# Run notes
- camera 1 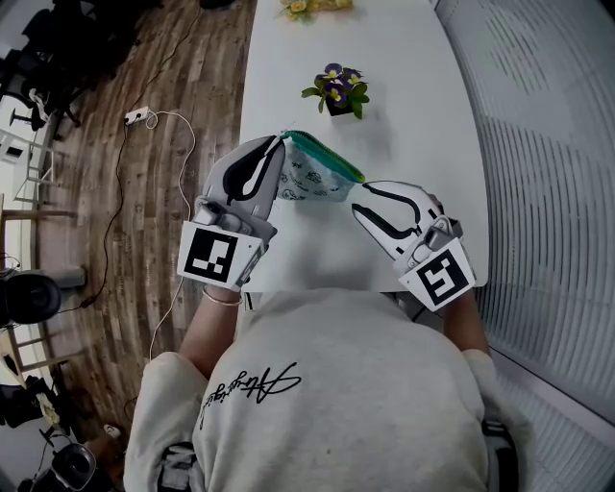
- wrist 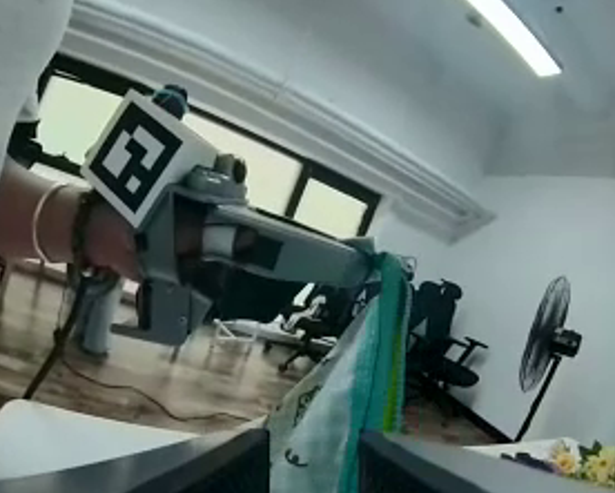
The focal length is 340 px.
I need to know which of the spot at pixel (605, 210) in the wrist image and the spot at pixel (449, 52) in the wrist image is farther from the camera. the spot at pixel (449, 52) in the wrist image
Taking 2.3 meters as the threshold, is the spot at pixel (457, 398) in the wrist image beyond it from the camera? yes
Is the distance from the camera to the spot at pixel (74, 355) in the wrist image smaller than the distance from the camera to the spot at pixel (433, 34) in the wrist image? yes
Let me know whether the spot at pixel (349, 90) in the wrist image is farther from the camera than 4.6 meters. no
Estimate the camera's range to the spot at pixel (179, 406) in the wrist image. 1.61 meters
